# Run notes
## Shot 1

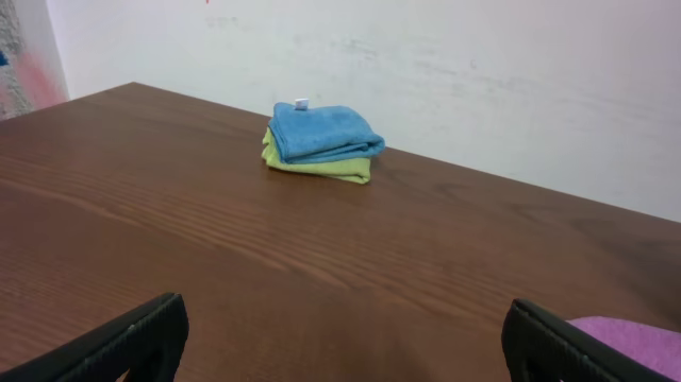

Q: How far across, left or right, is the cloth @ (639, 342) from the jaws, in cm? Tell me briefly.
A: Probably 28.3 cm right.
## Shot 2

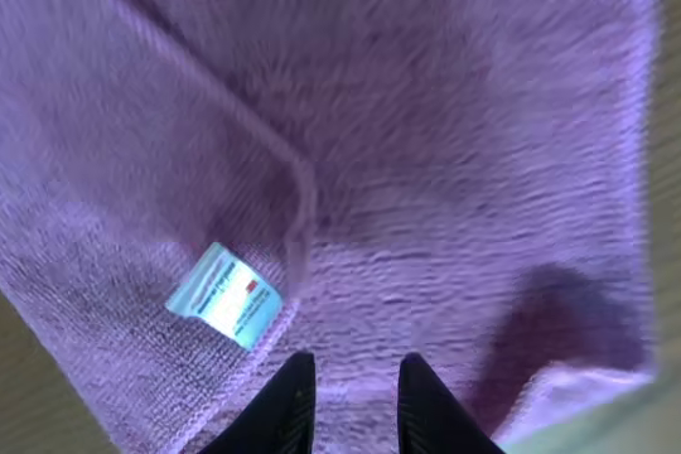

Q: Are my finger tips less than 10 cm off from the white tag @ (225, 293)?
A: yes
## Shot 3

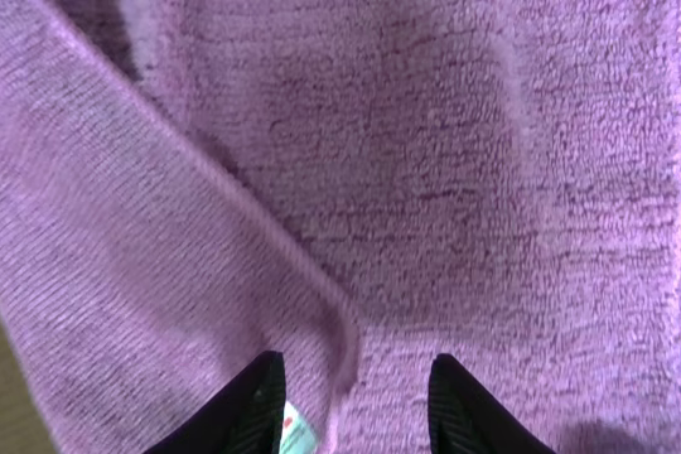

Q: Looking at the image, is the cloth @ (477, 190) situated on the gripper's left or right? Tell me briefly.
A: Easy: right.
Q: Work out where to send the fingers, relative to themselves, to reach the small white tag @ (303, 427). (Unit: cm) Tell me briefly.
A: 1.5 cm left, 4.0 cm down and 1.6 cm forward to reach the small white tag @ (303, 427).
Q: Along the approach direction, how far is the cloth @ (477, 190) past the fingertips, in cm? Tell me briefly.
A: About 4.1 cm, forward only.
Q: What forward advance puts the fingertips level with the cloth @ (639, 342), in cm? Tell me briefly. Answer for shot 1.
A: Close to 16.1 cm.
